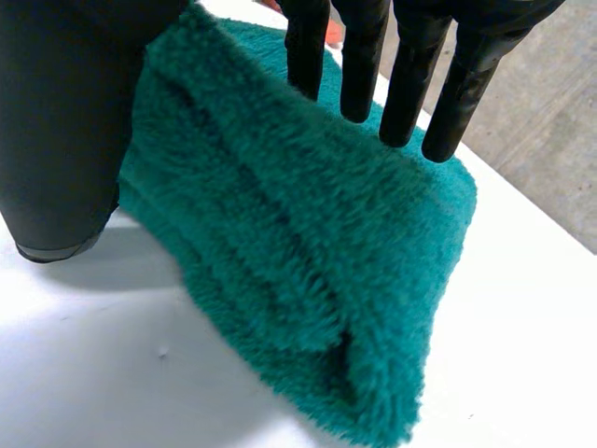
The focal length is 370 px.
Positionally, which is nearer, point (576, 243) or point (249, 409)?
point (249, 409)

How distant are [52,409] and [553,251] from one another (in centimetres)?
45.8

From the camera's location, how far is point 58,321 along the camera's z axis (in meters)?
0.09

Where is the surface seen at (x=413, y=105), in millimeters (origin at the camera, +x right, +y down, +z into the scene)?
(44, -43, 136)

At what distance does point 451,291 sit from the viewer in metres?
0.20

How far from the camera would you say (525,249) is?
13.35 inches

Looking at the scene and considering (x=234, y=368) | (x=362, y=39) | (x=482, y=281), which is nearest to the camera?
(x=234, y=368)

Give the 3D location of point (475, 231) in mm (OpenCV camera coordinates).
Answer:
(149, 8, 303)

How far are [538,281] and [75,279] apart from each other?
31.9 cm

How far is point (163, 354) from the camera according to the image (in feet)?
0.32

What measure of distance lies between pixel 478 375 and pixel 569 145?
52.9cm

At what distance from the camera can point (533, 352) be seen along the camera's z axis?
0.655ft

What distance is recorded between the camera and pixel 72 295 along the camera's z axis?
0.318ft

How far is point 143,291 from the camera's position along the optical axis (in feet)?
0.35

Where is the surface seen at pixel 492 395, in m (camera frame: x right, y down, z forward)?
(0.084, 0.074, 0.155)

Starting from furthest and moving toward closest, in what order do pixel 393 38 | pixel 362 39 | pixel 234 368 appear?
1. pixel 393 38
2. pixel 362 39
3. pixel 234 368

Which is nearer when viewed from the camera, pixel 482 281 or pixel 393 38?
pixel 482 281

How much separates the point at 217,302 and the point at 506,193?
1.680ft

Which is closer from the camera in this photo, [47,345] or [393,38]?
[47,345]

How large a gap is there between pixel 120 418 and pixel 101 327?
0.078 feet

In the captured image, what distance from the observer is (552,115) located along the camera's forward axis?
549mm

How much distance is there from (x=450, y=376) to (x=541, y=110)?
1.863ft

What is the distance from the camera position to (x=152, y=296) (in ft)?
0.36
